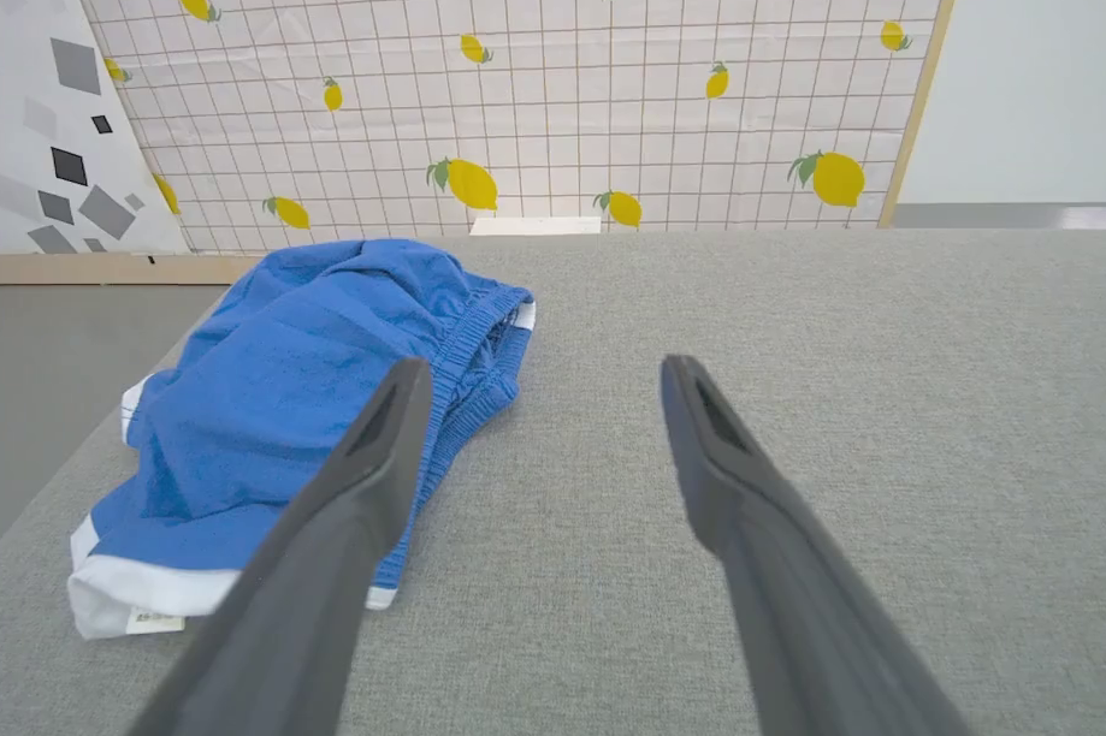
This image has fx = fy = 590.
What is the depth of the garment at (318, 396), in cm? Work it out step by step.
Physical size ~ 18.1 cm
Endpoints: (187, 615), (413, 241)
Size in pixels = sqrt((413 - 187)**2 + (615 - 241)**2) = 437 px
Depth = focal length * physical size / size in pixels = 590 * 18.1 / 437 = 24.4 cm
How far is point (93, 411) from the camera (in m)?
0.901
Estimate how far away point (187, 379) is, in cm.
24.0
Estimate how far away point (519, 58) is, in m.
0.851
